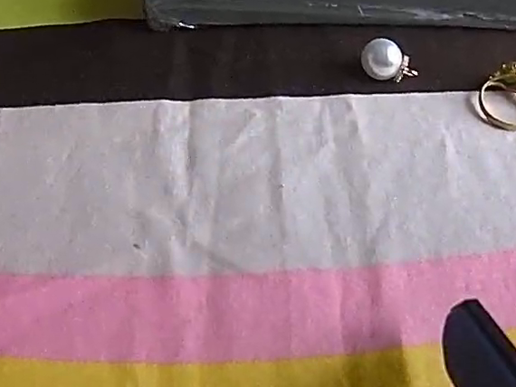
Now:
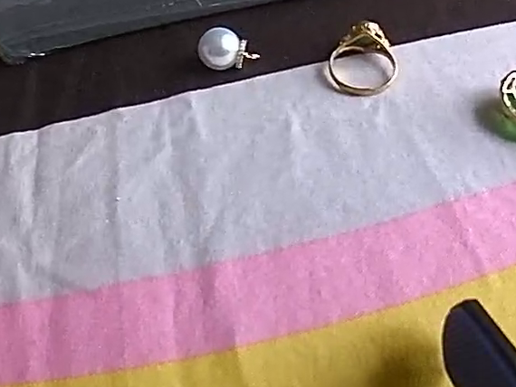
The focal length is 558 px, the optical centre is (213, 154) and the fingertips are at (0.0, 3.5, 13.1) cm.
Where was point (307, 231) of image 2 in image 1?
[464, 245]
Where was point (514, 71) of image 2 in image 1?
out of view
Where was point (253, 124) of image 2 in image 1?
[412, 138]
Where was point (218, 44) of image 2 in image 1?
[383, 55]
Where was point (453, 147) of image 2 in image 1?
out of view
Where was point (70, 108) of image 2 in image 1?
[225, 87]
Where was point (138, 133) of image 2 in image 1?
[300, 125]
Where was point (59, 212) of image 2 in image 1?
[217, 189]
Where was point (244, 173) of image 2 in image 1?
[406, 182]
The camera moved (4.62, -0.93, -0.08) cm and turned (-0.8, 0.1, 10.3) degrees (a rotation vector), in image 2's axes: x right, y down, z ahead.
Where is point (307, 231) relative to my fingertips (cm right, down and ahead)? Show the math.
Same point in image 1: (464, 245)
Lens distortion: too large to triangulate
Estimated depth ≈ 13.9 cm
Right of the camera = (x − centre x) × depth ÷ focal length = (307 − 213) × 13.9 ÷ 558 = 2.3 cm
Down from the camera = (y − centre y) × depth ÷ focal length = (231 − 154) × 13.9 ÷ 558 = 1.9 cm
From the fingertips = (right, down, depth) − fingertips = (2.3, 1.9, 13.9) − (0.0, 3.5, 13.1) = (2.3, -1.6, 0.8) cm
If I closed now, would that point be between the fingertips? maybe
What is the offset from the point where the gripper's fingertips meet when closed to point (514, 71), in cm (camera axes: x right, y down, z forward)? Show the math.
Same point in image 1: out of view, so can't triangulate
Estimated depth ≈ 15.0 cm
Right of the camera ≈ 9.1 cm
Down from the camera ≈ -2.5 cm
From the fingertips = (right, down, depth) − fingertips = (9.1, -2.5, 15.0) − (0.0, 3.5, 13.1) = (9.1, -6.0, 1.9) cm
If I closed now, would that point be between the fingertips? no
